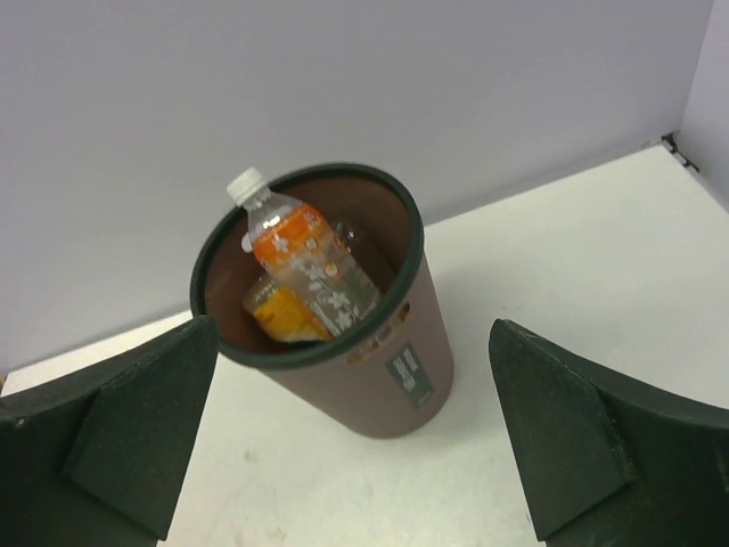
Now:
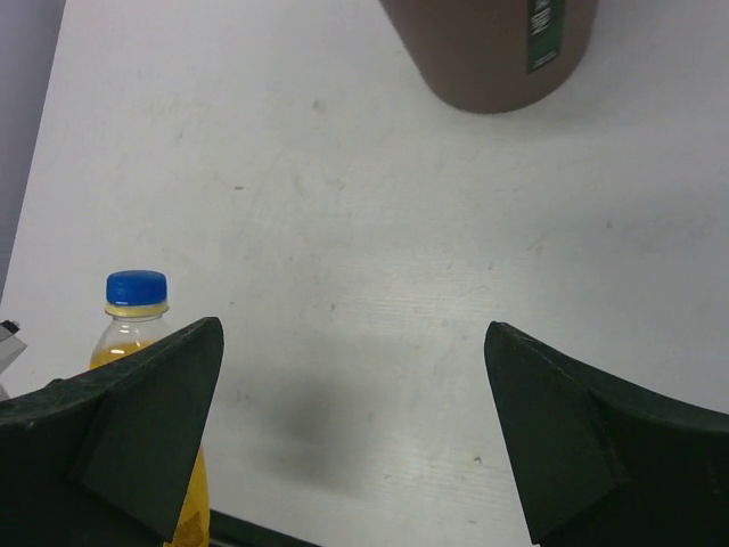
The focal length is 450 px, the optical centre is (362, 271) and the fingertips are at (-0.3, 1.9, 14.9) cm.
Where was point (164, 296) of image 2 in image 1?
out of view
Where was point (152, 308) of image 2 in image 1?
out of view
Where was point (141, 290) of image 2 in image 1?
out of view
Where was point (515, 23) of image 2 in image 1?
[392, 391]
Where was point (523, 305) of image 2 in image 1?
out of view
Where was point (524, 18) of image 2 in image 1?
[397, 387]
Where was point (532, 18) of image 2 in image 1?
[403, 384]
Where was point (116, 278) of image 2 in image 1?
out of view
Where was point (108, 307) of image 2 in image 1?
out of view
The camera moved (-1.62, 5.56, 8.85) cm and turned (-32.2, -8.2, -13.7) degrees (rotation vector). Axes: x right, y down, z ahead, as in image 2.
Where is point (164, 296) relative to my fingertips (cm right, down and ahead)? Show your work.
Same point in image 1: out of view, so can't triangulate
Depth ≈ 24.7 cm
Right of the camera = (x - centre x) · depth / focal length = (164 - 362) · 24.7 / 450 = -10.9 cm
Down from the camera = (y - centre y) · depth / focal length = (296 - 271) · 24.7 / 450 = 1.4 cm
Offset = (right, down, depth) - fingertips = (-10.9, 1.4, 24.7) - (-0.3, 1.9, 14.9) = (-10.6, -0.5, 9.8) cm
If I closed now, would that point be between the fingertips? no
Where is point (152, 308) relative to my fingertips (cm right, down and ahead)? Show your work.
Same point in image 1: out of view, so can't triangulate
Depth ≈ 24.0 cm
Right of the camera = (x - centre x) · depth / focal length = (152 - 362) · 24.0 / 450 = -11.2 cm
Down from the camera = (y - centre y) · depth / focal length = (308 - 271) · 24.0 / 450 = 2.0 cm
Offset = (right, down, depth) - fingertips = (-11.2, 2.0, 24.0) - (-0.3, 1.9, 14.9) = (-10.9, 0.1, 9.1) cm
If I closed now, would that point be between the fingertips? no
